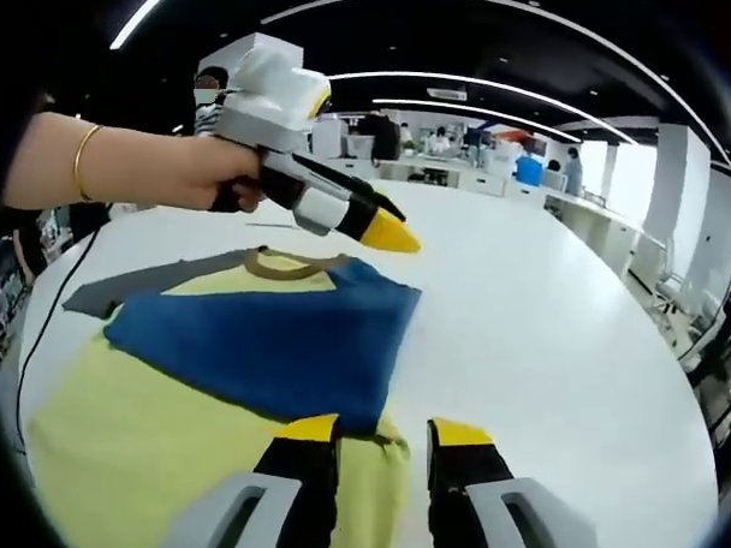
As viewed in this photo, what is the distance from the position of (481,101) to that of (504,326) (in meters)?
6.218

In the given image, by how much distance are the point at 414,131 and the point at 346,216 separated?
599.5 cm

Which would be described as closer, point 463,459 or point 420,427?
point 463,459

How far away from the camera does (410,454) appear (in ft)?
0.363

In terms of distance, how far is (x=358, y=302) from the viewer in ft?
0.741

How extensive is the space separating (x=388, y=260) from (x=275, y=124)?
21.6 cm

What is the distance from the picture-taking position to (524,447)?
4.03 inches

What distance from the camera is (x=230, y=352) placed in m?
0.169

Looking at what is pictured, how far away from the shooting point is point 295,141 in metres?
0.152

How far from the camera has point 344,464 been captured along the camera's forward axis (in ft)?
0.344

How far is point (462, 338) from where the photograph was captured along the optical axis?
193 mm

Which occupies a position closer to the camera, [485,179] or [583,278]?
[583,278]

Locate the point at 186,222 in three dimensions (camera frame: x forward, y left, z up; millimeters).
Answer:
(520, 451, 139)

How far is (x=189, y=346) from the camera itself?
6.67 inches

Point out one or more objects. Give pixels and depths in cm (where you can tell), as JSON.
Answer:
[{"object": "shirt", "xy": [129, 457]}, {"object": "grey sleeve", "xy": [129, 289]}, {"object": "garment", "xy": [266, 331], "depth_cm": 19.1}]

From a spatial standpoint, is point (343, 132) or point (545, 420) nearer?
point (545, 420)

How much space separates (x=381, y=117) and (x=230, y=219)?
1.948 m

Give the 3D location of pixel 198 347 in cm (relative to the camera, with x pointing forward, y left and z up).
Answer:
(17.0, 13.7, -5.7)
